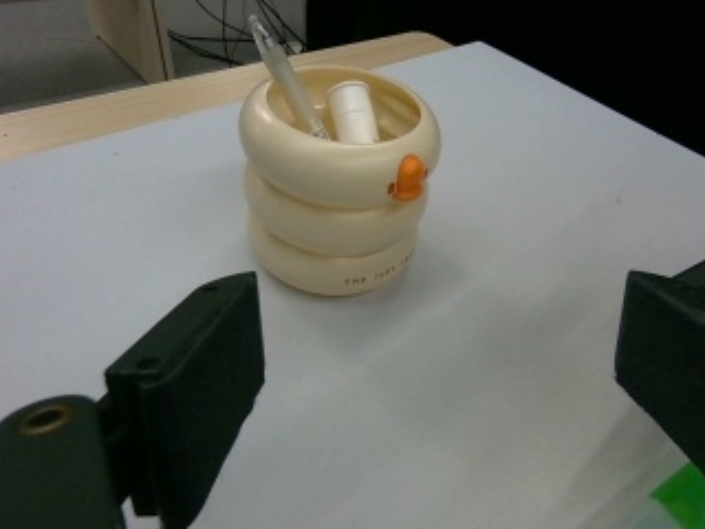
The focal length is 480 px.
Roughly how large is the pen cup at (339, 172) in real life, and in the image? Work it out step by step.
Real size ≈ 12.8 cm
Edge pixels: (339, 67), (339, 296)
Size in pixels = 296 − 67 = 229 px
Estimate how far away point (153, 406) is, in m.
0.063
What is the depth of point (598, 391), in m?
0.264
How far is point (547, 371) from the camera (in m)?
0.268
